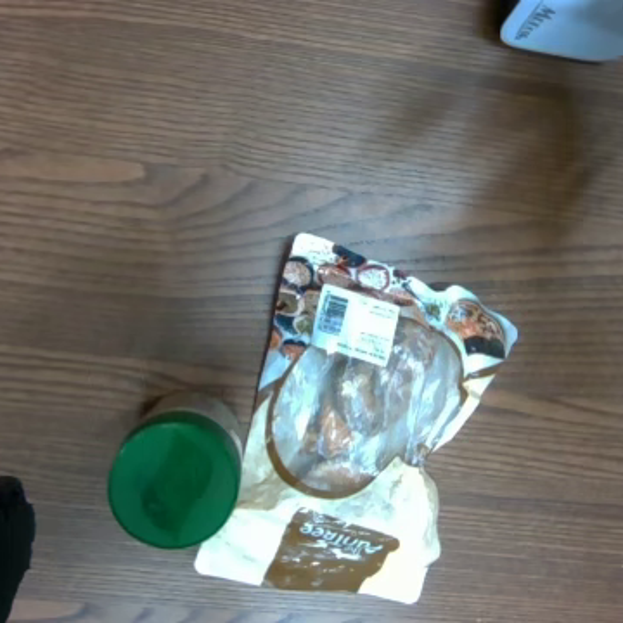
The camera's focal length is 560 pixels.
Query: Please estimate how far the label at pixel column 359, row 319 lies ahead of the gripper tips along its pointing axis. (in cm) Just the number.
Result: 23.3
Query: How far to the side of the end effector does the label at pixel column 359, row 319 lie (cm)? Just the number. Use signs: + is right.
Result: 3.0
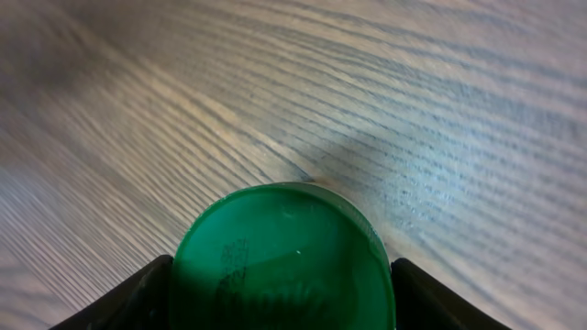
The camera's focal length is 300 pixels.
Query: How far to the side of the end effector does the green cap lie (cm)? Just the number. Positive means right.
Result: -0.2
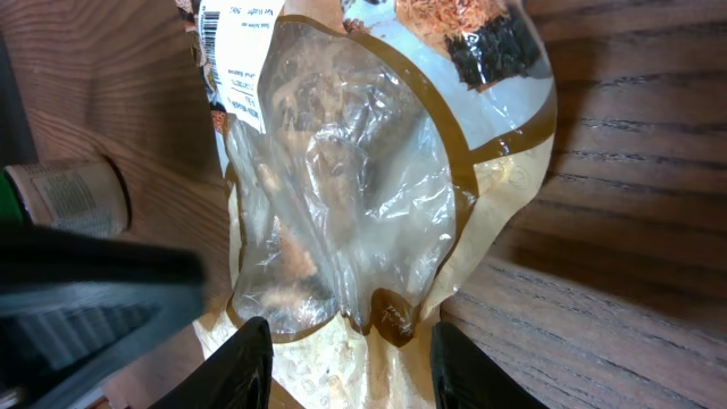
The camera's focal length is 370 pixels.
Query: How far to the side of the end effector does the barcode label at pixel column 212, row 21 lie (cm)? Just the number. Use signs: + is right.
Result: -4.9
